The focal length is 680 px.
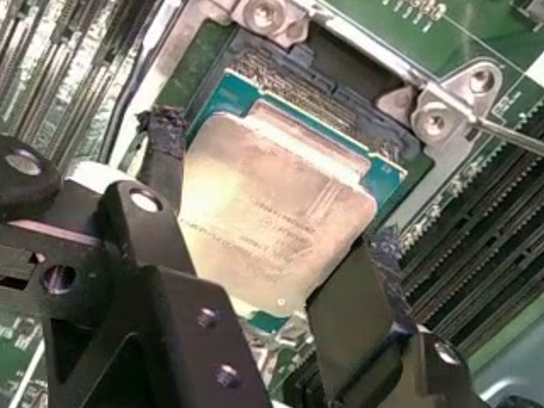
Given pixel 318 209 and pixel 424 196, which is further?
pixel 424 196

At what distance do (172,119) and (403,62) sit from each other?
5.2 centimetres

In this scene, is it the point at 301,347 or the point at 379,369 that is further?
the point at 301,347

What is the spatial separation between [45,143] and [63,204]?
6.1 cm

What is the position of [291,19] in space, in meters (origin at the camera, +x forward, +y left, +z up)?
(0.147, -0.004, 0.039)

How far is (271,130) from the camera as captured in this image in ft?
0.457

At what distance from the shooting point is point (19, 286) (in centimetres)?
10.0

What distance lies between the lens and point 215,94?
0.139m

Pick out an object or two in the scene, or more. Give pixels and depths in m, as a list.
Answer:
- cpu (279,204): 0.144 m

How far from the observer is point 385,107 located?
6.31 inches

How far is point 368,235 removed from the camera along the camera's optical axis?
153 mm

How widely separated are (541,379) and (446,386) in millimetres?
88

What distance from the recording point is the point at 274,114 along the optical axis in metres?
0.142

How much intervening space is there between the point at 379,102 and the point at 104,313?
8.4 cm

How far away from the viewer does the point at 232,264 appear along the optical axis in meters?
0.151

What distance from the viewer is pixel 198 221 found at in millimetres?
145

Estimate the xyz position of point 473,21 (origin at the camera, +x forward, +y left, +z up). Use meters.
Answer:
(0.154, -0.043, 0.039)

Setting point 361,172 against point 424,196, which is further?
point 424,196
